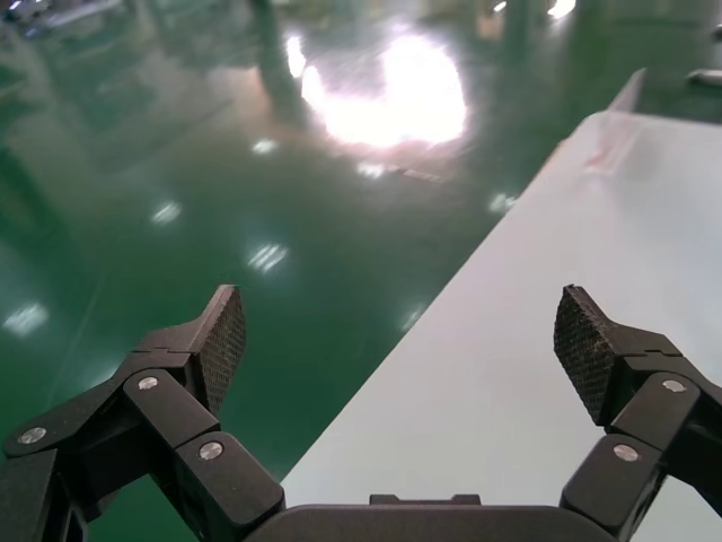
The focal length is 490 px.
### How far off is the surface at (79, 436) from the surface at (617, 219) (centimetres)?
75.3

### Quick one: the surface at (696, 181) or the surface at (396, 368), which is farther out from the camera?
surface at (696, 181)

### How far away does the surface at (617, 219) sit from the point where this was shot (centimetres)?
70.5

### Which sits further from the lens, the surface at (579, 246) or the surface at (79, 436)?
surface at (579, 246)

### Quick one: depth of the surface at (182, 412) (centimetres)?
9.7

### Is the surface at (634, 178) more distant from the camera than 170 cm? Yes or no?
No

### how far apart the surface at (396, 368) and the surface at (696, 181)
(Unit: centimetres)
56.7

